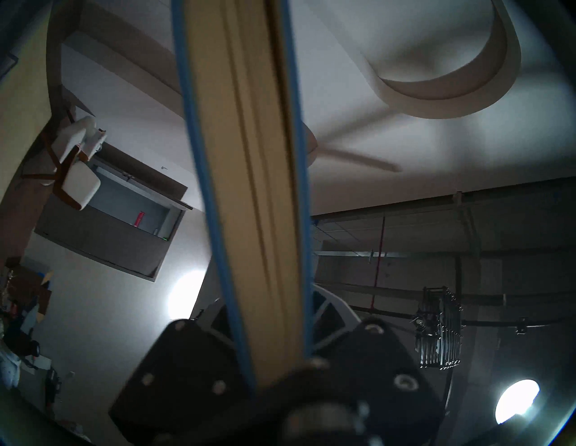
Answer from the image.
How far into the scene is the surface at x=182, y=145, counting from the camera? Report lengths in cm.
205.9 centimetres
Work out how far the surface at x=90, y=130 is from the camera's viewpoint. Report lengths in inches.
74.2 inches
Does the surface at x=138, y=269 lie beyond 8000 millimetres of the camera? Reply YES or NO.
NO
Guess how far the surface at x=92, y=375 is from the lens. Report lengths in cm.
269.4 centimetres
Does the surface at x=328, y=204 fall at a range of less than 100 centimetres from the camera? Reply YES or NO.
NO
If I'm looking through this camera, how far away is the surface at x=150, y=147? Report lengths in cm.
222.4 centimetres
